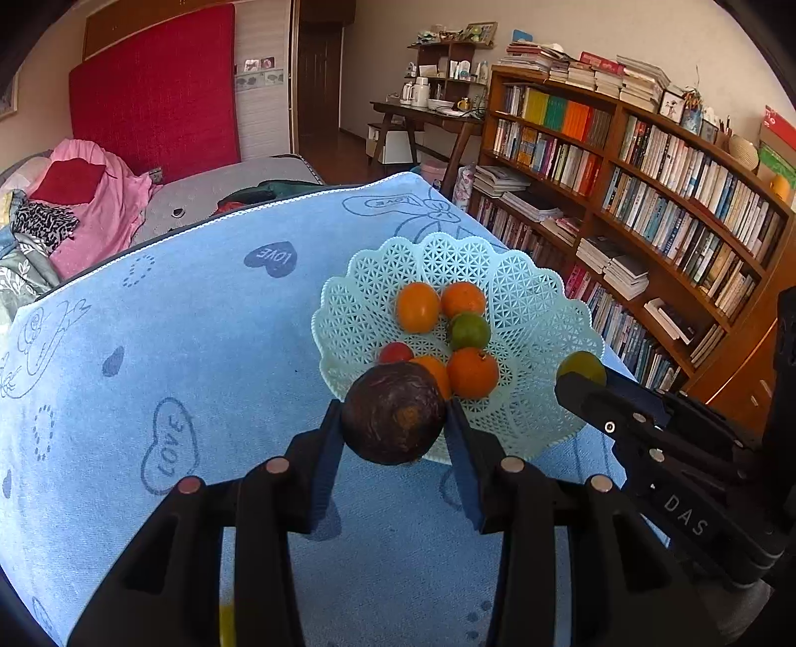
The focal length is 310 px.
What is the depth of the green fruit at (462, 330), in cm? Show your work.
Real size ≈ 3.4 cm
Endpoints: (447, 331), (490, 330)
Apparent size = √((490 − 447)² + (331 − 330)²) = 43 px
Distance = focal length × real size / apparent size = 310 × 3.4 / 43 = 24.5 cm
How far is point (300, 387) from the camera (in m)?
0.22
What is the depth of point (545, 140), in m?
1.20
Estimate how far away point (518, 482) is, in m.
0.07
